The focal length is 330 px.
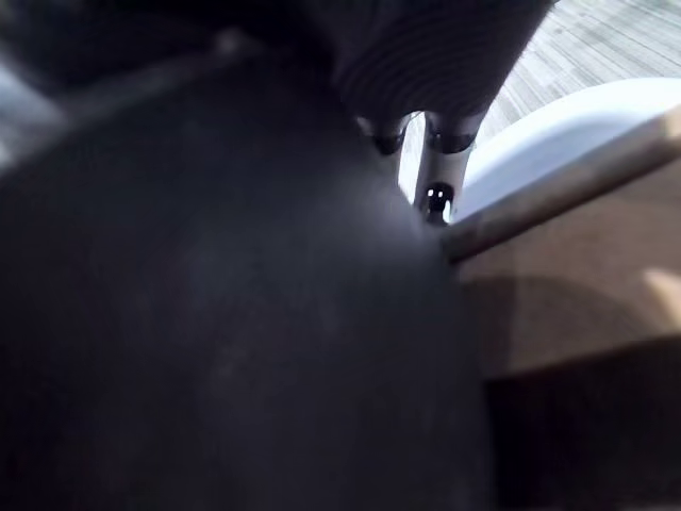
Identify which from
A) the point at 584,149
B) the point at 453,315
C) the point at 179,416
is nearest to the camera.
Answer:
the point at 179,416

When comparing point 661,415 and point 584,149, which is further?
point 584,149

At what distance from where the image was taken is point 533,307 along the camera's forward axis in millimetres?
60

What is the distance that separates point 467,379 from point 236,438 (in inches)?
1.55

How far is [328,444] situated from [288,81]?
0.059 metres

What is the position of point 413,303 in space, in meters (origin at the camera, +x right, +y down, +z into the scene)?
(0.015, 0.006, 0.058)

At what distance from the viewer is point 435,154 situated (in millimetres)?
102

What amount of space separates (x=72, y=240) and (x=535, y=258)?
7.4 cm

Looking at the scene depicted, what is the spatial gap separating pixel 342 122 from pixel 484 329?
0.047 meters

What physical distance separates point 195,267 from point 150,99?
0.087 feet

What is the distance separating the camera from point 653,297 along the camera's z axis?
50 millimetres

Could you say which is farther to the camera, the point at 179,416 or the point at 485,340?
the point at 485,340

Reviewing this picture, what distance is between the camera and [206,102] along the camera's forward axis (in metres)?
0.053

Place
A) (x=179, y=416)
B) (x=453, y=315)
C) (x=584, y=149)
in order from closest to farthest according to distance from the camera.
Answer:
(x=179, y=416) < (x=453, y=315) < (x=584, y=149)

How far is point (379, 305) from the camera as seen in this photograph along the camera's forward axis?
0.179 ft

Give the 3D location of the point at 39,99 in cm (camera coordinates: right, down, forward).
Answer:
(-3.8, -2.3, 4.5)

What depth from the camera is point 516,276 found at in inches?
2.52

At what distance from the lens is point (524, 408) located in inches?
2.23

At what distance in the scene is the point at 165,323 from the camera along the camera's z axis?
0.044 metres

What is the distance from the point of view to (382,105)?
7.4cm

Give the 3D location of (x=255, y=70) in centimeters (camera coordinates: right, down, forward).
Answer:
(-1.1, -3.4, 5.6)

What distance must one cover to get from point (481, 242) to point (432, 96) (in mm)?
33

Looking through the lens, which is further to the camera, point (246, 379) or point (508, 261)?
point (508, 261)
